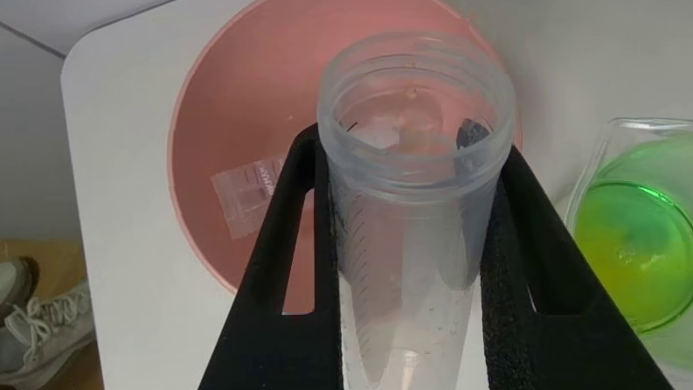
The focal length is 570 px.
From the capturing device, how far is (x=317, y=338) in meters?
0.077

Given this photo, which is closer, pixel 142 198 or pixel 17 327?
pixel 142 198

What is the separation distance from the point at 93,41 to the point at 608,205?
1.042 ft

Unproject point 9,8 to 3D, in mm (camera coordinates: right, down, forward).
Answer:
(-189, -105, 310)

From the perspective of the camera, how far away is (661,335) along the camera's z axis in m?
0.262

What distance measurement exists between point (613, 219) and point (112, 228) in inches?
10.96

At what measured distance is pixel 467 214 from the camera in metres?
0.104

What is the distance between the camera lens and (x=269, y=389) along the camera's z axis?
0.070 meters

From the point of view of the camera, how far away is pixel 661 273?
267mm

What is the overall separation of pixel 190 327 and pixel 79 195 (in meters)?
0.108

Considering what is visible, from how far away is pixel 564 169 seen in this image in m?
0.286

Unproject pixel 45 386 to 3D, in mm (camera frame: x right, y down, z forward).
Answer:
(-580, 367, 1110)

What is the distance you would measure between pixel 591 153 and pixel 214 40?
0.634 ft

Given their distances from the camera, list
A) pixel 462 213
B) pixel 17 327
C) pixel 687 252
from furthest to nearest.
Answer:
pixel 17 327
pixel 687 252
pixel 462 213

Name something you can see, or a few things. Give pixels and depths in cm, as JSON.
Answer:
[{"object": "pink bowl", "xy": [252, 95], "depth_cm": 28.1}]

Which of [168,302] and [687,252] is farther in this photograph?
[168,302]

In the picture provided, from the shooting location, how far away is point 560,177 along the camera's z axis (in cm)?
28.6

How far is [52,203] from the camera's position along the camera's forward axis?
704 millimetres
